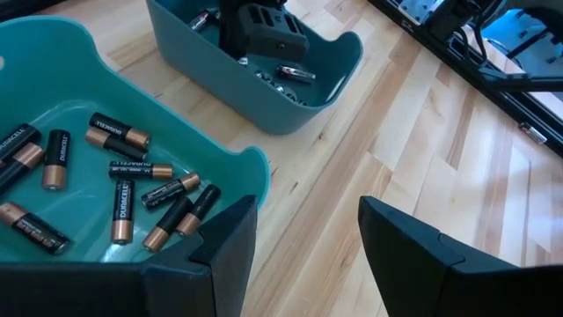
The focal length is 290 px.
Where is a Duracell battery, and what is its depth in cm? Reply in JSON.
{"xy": [20, 219], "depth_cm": 19.6}
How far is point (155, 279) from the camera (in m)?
0.038
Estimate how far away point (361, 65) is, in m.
0.430
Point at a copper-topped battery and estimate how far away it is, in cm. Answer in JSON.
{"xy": [124, 131], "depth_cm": 24.6}
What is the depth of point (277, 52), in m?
0.230
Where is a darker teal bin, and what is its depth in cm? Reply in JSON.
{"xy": [190, 51], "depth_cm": 26.0}
